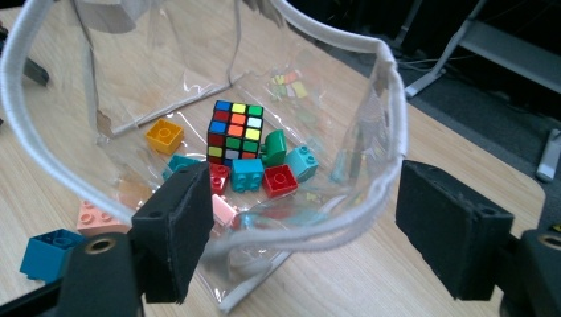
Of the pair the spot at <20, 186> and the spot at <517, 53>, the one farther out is the spot at <517, 53>.
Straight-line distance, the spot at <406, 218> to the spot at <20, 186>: 35.5cm.
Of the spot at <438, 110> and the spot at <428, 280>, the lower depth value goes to the spot at <428, 280>.
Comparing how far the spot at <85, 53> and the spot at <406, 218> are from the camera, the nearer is the spot at <406, 218>.
